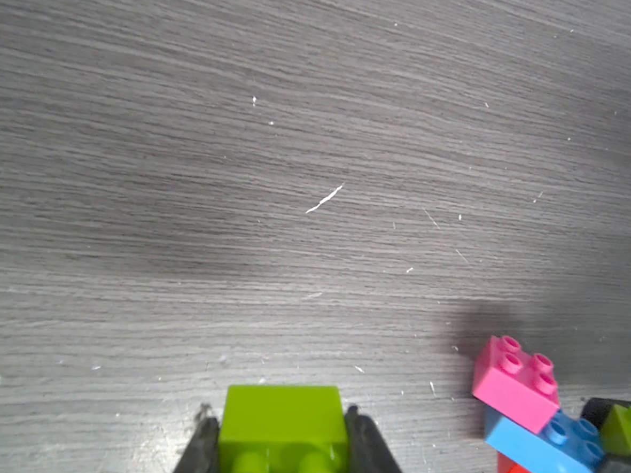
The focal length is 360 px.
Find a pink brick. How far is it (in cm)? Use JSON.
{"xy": [513, 383], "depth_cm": 17.4}
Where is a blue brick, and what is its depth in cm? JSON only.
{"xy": [563, 454], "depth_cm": 16.6}
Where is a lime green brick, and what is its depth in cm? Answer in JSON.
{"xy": [285, 432], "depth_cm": 8.3}
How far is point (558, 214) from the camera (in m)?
0.223
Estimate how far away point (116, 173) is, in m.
0.155
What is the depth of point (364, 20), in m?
0.185
